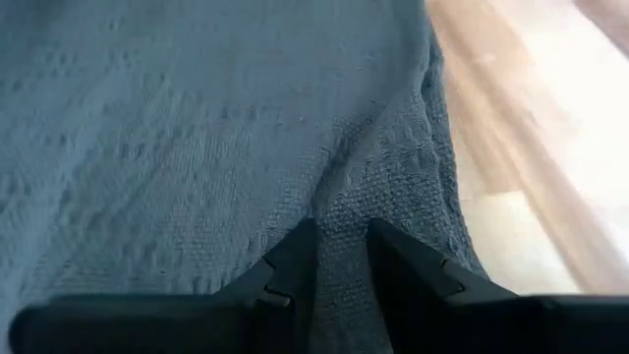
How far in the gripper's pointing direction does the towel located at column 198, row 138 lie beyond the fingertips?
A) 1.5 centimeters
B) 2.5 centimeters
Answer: B)
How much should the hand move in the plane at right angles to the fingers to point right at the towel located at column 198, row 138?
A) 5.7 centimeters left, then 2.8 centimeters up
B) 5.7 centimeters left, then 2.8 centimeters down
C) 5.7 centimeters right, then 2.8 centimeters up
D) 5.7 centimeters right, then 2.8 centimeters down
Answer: A)
